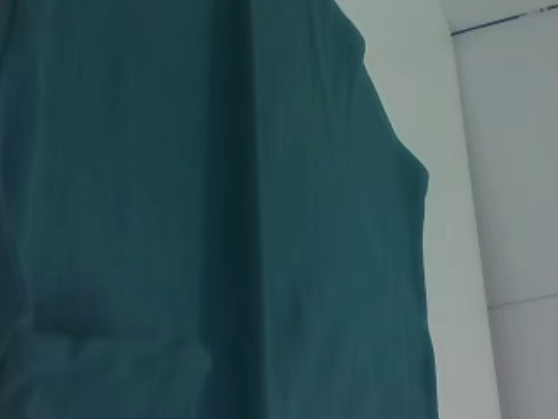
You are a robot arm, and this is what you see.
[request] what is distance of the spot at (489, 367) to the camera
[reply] Maybe 1.044 m.
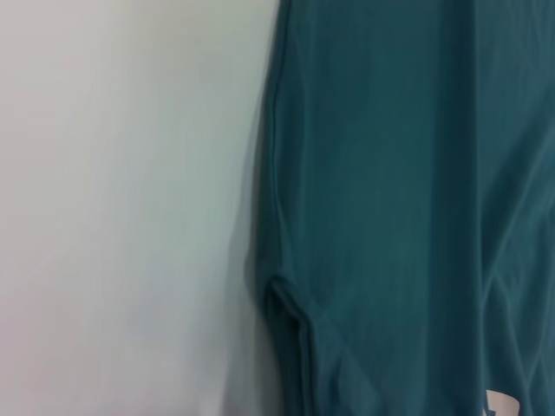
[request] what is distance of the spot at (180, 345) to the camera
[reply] Maybe 0.189 m.
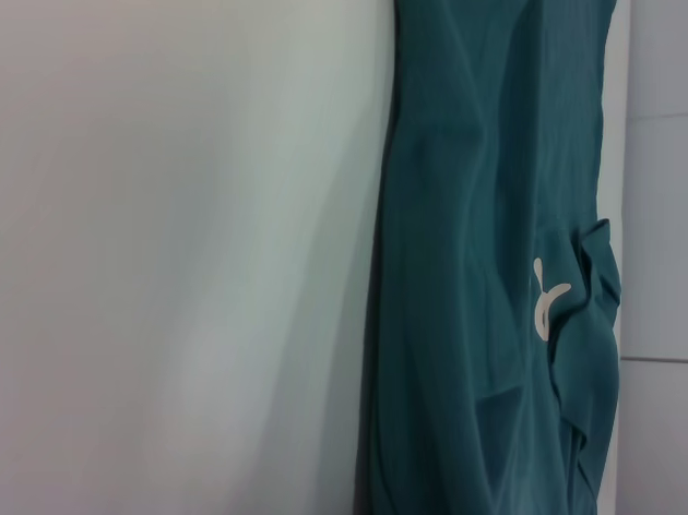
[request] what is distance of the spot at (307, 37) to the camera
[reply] Maybe 0.182 m.
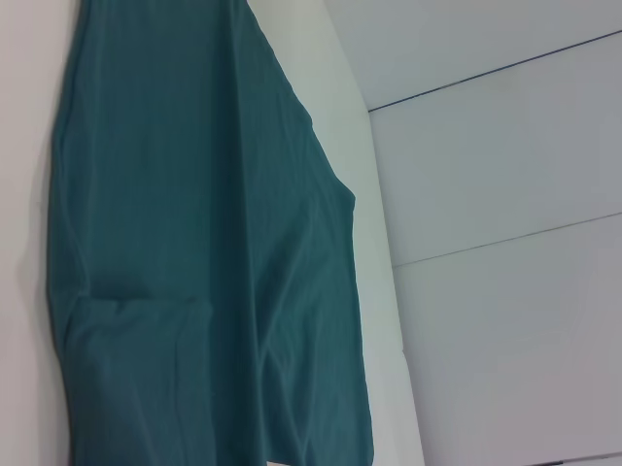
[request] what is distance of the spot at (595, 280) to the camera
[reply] Maybe 0.980 m.
